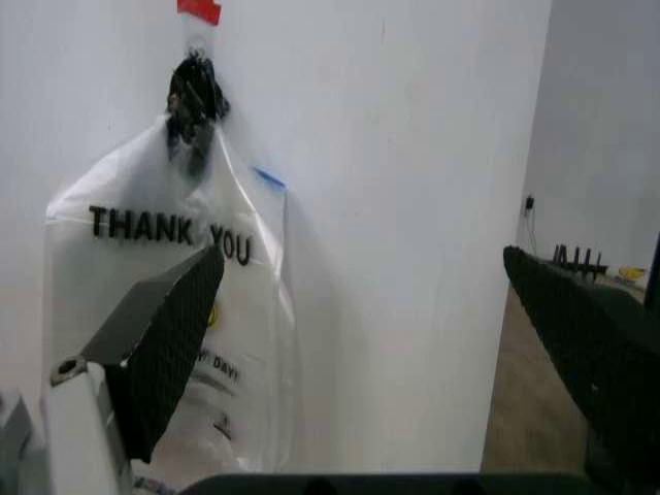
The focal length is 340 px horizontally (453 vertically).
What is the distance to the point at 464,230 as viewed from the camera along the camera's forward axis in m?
0.53

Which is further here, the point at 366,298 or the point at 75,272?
the point at 366,298

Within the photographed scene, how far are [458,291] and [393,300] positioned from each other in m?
0.11

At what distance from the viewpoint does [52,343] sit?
0.43 metres

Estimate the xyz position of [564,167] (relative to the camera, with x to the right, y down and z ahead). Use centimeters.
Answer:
(187.0, -48.8, 260.1)

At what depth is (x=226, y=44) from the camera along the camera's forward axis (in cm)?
46.9

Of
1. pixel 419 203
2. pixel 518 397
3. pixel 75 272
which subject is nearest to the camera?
pixel 75 272

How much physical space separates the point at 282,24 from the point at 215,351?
36.4cm

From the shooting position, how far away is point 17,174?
1.570ft

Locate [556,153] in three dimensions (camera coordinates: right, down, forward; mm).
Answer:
(1797, -570, 2591)

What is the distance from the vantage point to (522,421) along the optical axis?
1.04 m

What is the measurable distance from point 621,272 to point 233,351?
3.38 m

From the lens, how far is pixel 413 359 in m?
0.56

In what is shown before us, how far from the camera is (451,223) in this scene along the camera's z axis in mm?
530

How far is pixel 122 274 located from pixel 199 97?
209mm

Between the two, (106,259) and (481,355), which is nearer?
(106,259)

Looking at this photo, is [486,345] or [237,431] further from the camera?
[486,345]

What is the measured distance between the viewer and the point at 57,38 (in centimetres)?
45.4

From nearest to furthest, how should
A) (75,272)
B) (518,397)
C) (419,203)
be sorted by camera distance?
1. (75,272)
2. (419,203)
3. (518,397)

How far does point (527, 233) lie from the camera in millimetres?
2646

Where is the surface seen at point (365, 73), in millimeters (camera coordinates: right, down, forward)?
(58, -192, 486)

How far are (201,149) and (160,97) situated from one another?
0.09m

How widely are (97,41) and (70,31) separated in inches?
1.37
